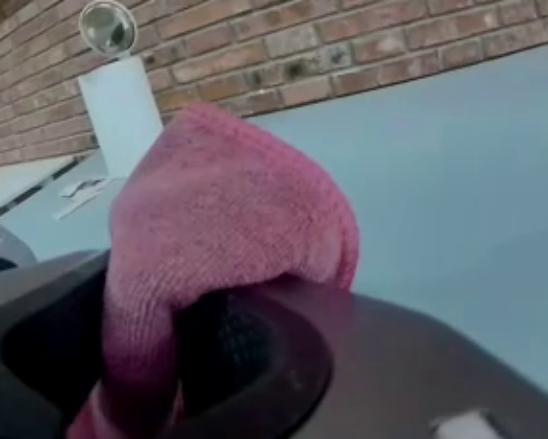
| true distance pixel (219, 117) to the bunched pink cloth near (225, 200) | 32mm |
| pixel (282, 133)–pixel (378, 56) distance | 283mm |
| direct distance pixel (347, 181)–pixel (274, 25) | 406mm |
